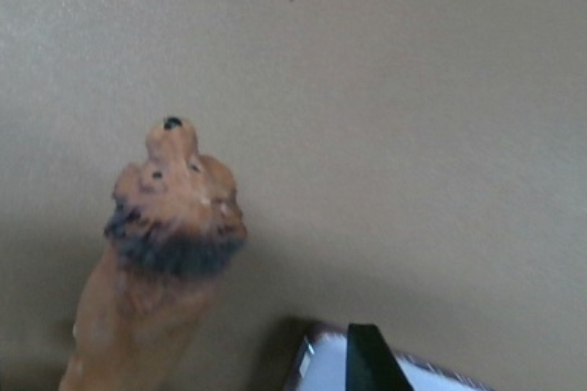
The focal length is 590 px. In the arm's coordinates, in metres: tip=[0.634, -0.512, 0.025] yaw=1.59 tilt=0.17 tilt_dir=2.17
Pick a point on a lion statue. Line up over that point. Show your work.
Lion statue: at (153, 275)
Spot straight below the gripper: (173, 337)
Offset right in the image ~ -0.007 m
Offset up in the image ~ 0.025 m
Image right, in the arm's axes = (cos(yaw), sin(yaw)) = (cos(1.59), sin(1.59)) = (-0.019, 1.000)
Image up, in the arm's axes = (-sin(yaw), cos(yaw)) = (-1.000, -0.019)
Move = offset right * image right + offset up * image up = -0.007 * (-0.019, 1.000) + 0.025 * (-1.000, -0.019) = (-0.025, -0.007) m
New position = tip + move = (0.634, -0.512) + (-0.025, -0.007) = (0.609, -0.519) m
Length of the move = sqrt((-0.025)**2 + (-0.007)**2) = 0.026 m
Lined up before moving (within 0.02 m)? 0.026 >= 0.02, so no
